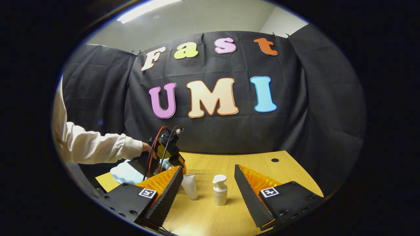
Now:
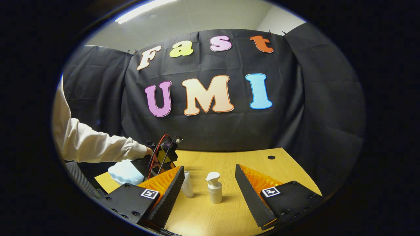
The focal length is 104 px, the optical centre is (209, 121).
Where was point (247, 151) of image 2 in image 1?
[251, 154]
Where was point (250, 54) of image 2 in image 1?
[255, 56]
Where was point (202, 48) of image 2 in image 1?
[207, 50]
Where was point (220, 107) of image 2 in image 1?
[225, 109]
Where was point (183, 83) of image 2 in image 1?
[187, 85]
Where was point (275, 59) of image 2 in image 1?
[279, 61]
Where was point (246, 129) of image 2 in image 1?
[250, 132]
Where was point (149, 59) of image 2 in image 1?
[153, 60]
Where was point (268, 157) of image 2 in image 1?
[272, 160]
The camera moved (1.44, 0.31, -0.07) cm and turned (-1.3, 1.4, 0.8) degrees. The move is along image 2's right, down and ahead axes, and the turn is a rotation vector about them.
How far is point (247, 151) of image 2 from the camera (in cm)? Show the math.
Match in image 1: (251, 154)
Lens distortion: too large to triangulate
Depth by eye ≈ 71.9 cm
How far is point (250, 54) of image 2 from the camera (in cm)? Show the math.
Match in image 1: (255, 56)
Lens distortion: too large to triangulate
Depth by eye ≈ 66.8 cm
